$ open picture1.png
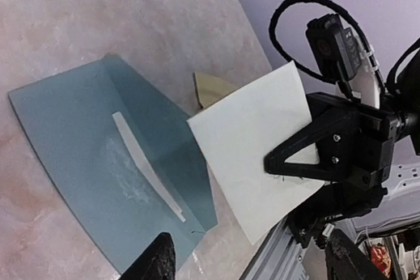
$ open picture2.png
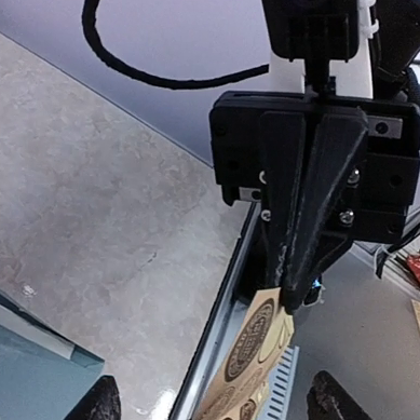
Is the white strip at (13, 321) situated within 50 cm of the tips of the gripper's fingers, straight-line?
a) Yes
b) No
a) Yes
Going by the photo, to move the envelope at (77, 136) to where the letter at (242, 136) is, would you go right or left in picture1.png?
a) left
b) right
b) right
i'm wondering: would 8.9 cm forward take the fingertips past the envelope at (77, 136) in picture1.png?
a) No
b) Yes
a) No
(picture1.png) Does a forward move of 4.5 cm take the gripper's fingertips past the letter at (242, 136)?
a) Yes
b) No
b) No
